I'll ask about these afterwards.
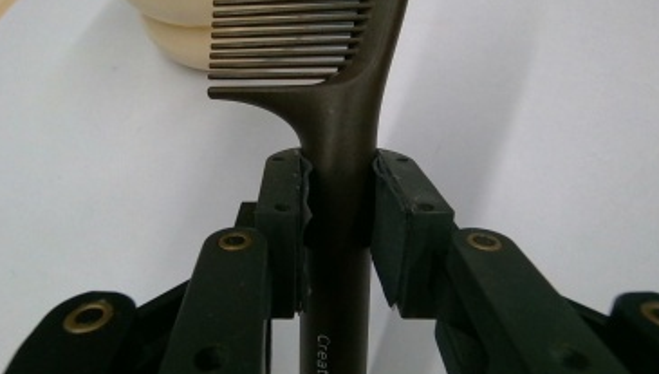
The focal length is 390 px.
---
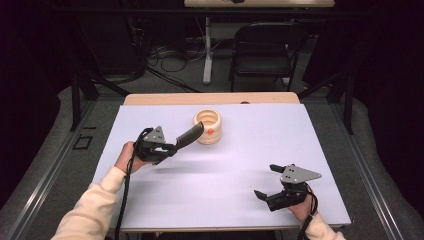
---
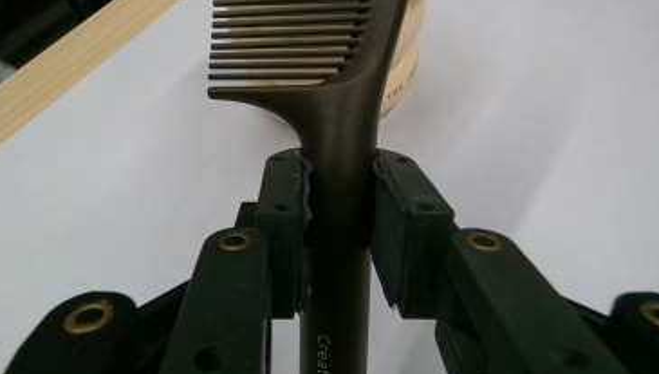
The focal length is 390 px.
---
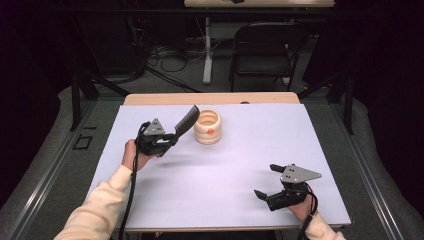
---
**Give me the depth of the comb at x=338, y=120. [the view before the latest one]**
9.7 cm

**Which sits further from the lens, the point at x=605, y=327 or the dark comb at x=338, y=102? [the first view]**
the dark comb at x=338, y=102

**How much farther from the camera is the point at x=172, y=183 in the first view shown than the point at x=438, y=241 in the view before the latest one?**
11.3 cm

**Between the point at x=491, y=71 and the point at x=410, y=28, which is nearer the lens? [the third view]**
the point at x=410, y=28

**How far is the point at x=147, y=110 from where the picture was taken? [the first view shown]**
21.1 cm

